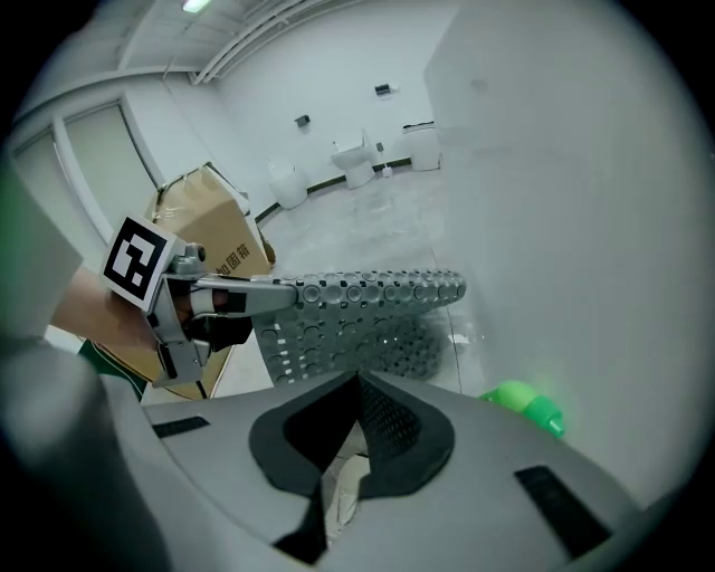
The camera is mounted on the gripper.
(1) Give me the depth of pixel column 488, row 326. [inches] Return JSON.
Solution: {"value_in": 11.1}
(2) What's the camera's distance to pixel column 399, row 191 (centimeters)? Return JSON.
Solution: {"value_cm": 121.4}
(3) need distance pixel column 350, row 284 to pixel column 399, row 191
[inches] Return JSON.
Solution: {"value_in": 51.8}
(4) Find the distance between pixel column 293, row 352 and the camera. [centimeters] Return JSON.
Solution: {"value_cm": 19.8}
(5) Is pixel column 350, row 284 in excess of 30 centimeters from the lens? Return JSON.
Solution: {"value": false}
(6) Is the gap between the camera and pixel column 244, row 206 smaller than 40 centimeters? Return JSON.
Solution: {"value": false}
